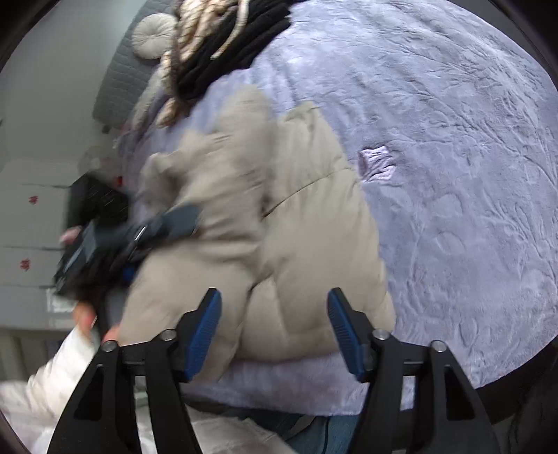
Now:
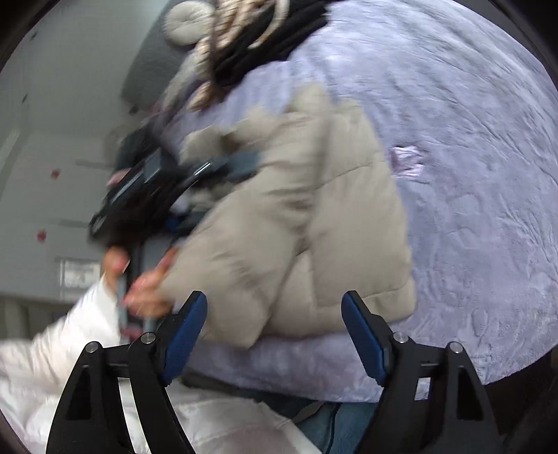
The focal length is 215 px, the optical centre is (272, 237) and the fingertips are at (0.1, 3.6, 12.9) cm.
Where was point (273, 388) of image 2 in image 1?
[263, 405]
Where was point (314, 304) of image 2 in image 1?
[285, 331]
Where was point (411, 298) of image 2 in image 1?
[390, 314]
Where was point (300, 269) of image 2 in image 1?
[266, 297]
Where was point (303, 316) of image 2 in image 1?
[276, 342]
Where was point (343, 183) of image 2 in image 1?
[301, 199]
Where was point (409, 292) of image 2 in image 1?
[387, 309]
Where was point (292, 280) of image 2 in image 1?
[256, 309]
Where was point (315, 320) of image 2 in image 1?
[289, 345]
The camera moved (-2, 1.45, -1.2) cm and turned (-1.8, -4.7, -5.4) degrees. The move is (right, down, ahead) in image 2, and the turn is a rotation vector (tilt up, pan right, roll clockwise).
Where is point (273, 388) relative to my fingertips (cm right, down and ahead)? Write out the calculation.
Same point in image 1: (263, 405)
Lens distortion: too large to triangulate
Estimated depth ≈ 25.5 cm
Right of the camera ≈ 0.1 cm
Down from the camera ≈ 21.9 cm
Offset = (right, down, depth) - fingertips = (0.1, 21.9, 25.5) - (0.1, 3.6, 12.9) = (0.0, 18.3, 12.6) cm
Is that point where the fingertips would close? no
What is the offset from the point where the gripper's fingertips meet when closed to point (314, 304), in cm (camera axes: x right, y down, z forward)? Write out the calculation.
Same point in image 1: (285, 331)
Lens distortion: small
With the camera's turn undone = (285, 331) rotated by (1.8, 4.7, 5.4) degrees = (294, 325)
Disparity in y = 325 - 304 = 21 px
Pixels from centre = 325 - 237 = 88 px
Depth = (focal length × move down - pixels from centre × move ahead) / disparity = (215 × 1.45 - 88 × (-1.2)) / 21 = (311.75 - (-105.6)) / 21 = 417.35 / 21 = 19.9 cm
Right of the camera ≈ 4.0 cm
Down from the camera ≈ 6.6 cm
Offset = (right, down, depth) - fingertips = (4.0, 6.6, 19.9) - (0.1, 3.6, 12.9) = (3.9, 3.0, 7.0) cm
Is that point where the fingertips would close? no
